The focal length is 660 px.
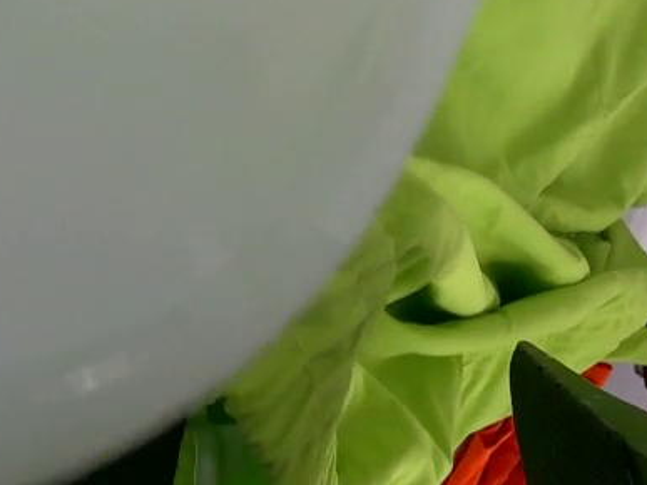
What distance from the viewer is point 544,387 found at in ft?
0.387

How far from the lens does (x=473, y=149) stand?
0.272m

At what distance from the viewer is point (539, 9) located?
267mm

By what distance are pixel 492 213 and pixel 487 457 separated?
337 millimetres

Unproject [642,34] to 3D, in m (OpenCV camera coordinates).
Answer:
(0.164, -0.107, 0.331)

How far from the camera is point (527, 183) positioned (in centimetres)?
29.8

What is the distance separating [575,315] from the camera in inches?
12.57

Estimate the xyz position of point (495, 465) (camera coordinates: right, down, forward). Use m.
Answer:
(0.148, 0.192, 0.544)

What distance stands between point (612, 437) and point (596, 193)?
0.306 meters

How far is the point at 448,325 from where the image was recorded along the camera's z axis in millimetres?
246

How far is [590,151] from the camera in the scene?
362mm

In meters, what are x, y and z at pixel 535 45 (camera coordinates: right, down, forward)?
(0.090, -0.083, 0.276)

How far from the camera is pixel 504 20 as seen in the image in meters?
0.251

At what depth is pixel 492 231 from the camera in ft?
0.837
